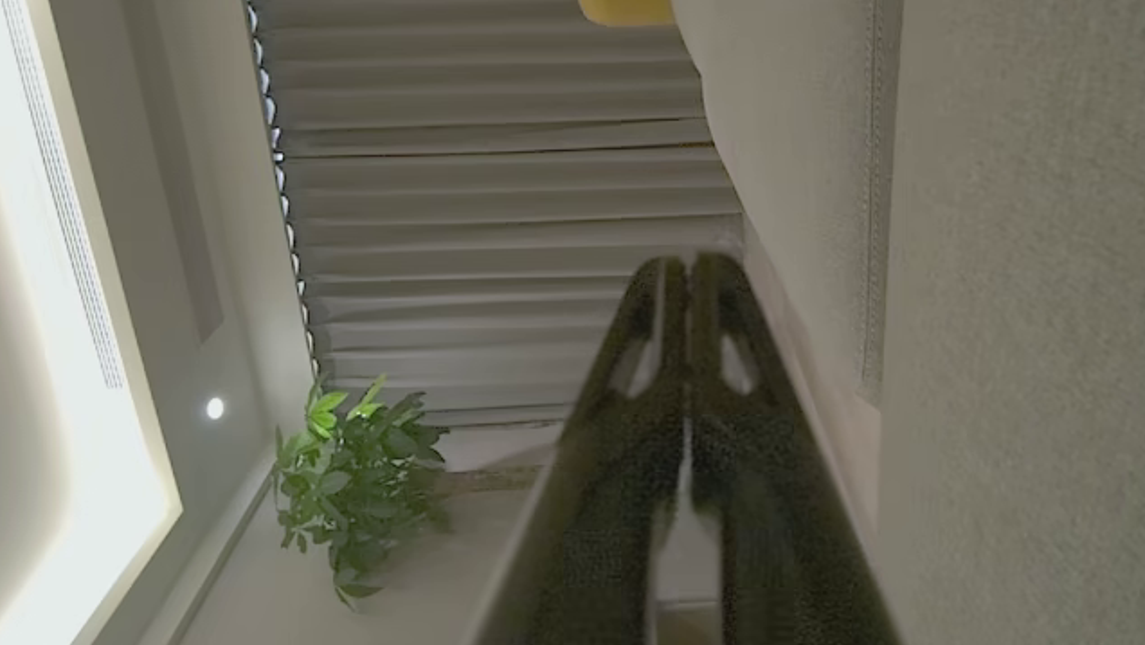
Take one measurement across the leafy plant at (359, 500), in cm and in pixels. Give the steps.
True span ≈ 72.7 cm
Edges: (356, 403), (364, 598)
Apparent span = √((364 - 356)² + (598 - 403)²) = 195 px
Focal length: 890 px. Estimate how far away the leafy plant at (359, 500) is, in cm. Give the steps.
Depth = focal length × true span / apparent span = 890 × 72.7 / 195 = 331.8 cm
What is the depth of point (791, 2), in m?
0.69
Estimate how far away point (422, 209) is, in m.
3.94
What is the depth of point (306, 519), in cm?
337.2
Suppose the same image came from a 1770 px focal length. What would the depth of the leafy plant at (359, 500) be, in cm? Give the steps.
Depth = focal length × true span / apparent span = 1770 × 72.7 / 195 = 659.9 cm
